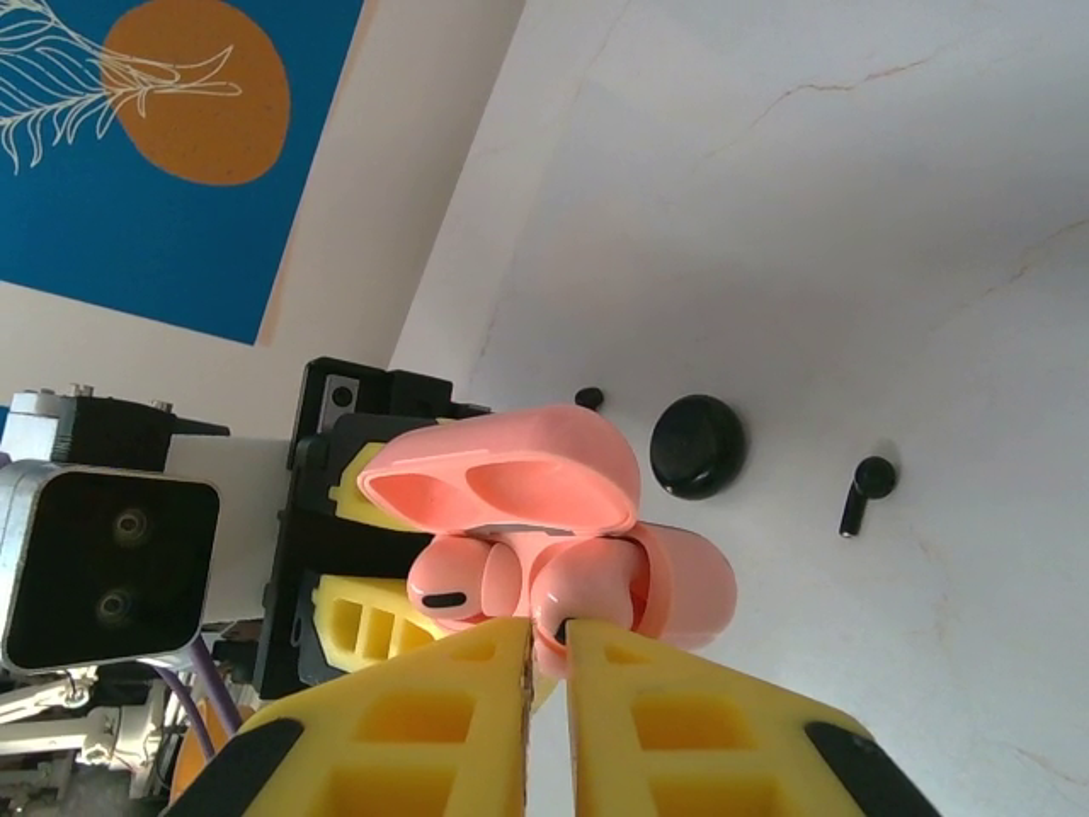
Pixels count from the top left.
Q1. If you pull the tiny black earbud at (875,475) toward the centre of the photo, on which side of it are you, left or right?
A1. left

Q2. Does a push to the left in the image carry the black round disc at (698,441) toward or away from the tiny black earbud at (875,475)?
A2. away from

